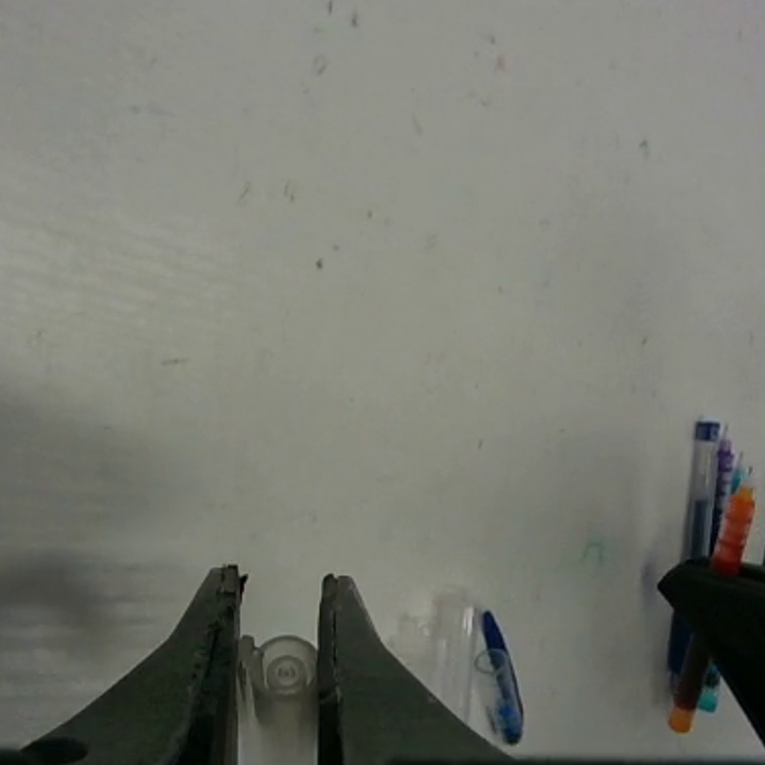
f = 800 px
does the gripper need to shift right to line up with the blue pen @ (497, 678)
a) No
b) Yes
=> b)
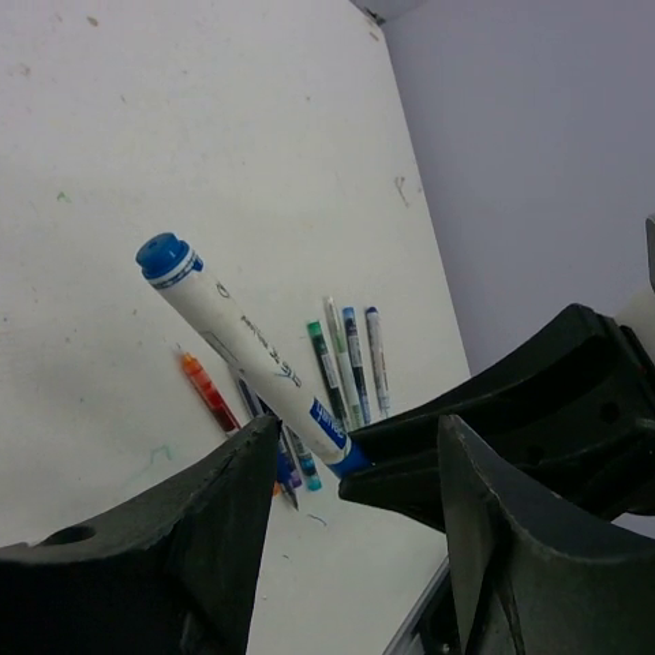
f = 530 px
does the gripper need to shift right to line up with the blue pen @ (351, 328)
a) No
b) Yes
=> a)
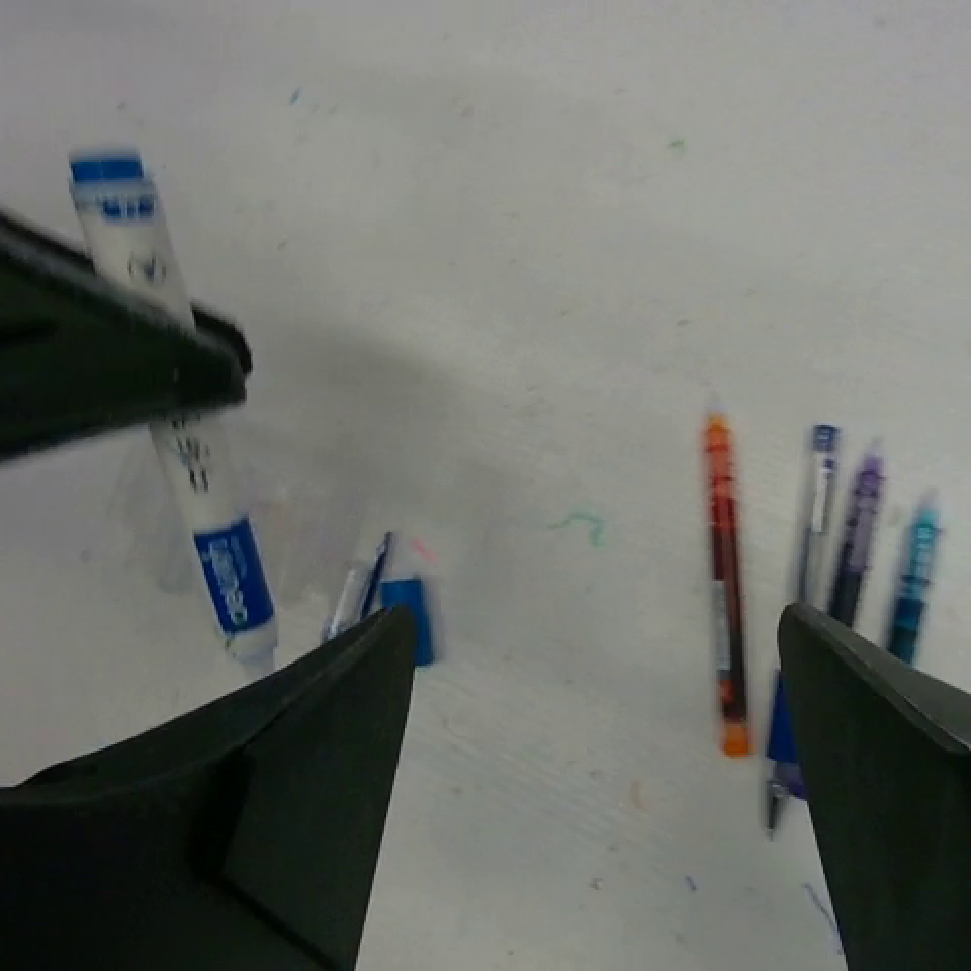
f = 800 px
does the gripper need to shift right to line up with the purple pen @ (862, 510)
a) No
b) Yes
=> b)
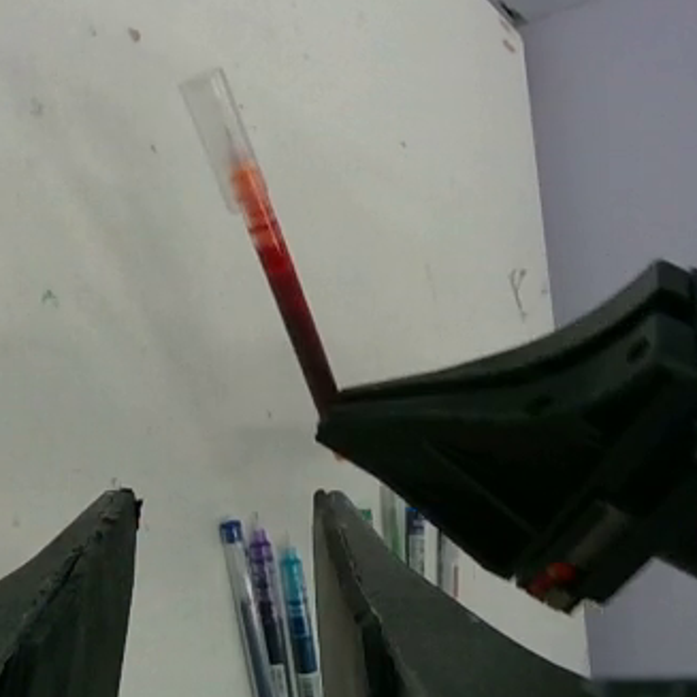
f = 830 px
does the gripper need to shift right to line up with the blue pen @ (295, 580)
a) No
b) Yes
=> b)
